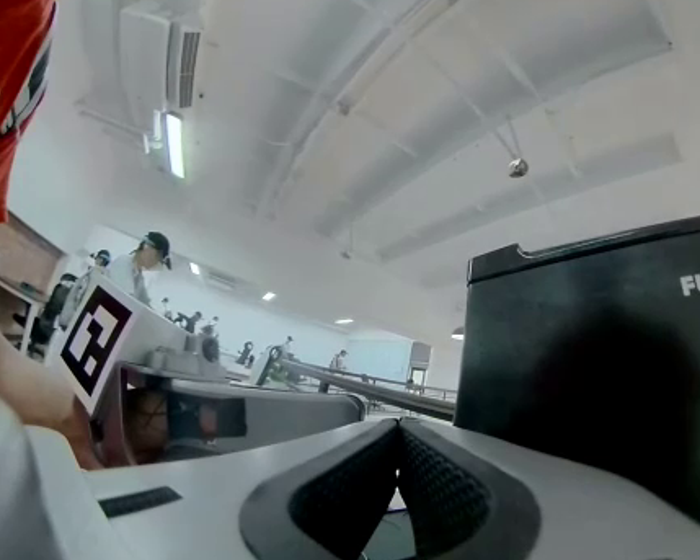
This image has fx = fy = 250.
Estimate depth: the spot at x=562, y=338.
132 mm
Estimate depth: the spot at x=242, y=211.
4979 mm
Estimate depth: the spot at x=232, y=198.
4621 mm
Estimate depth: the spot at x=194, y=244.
5036 mm
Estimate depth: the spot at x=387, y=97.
2305 mm
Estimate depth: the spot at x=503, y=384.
160 mm
